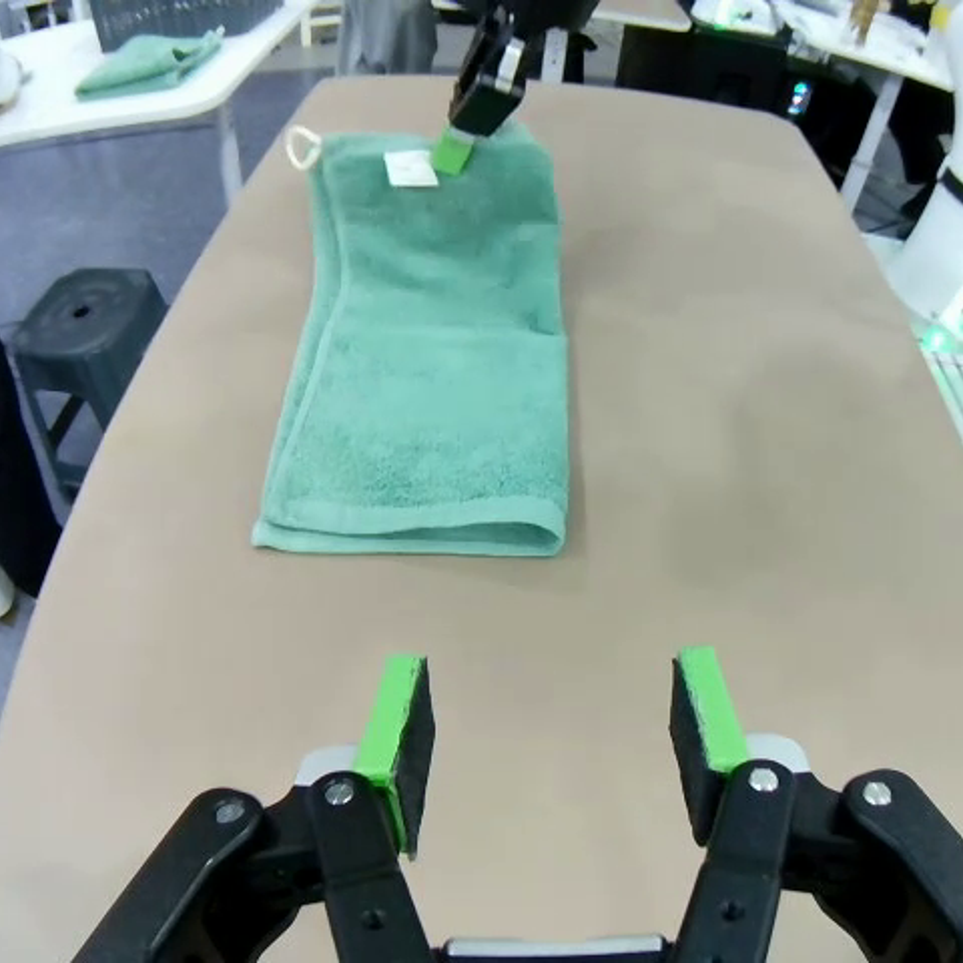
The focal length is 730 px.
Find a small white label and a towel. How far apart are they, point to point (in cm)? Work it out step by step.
Small white label: pixel (408, 169), depth ≈ 43.8 cm
Towel: pixel (422, 430), depth ≈ 43.4 cm
Difference across the image ≈ 17.4 cm
Depth difference = 43.8 - 43.4 = 0.4 cm
Total distance = √(difference across the image² + depth difference²) = √(17.4² + 0.4²) = 17.4 cm
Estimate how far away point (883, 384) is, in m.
0.515
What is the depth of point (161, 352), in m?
0.459
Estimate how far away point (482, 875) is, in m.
0.287
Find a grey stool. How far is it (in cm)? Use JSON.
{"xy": [79, 346], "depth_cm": 107.9}
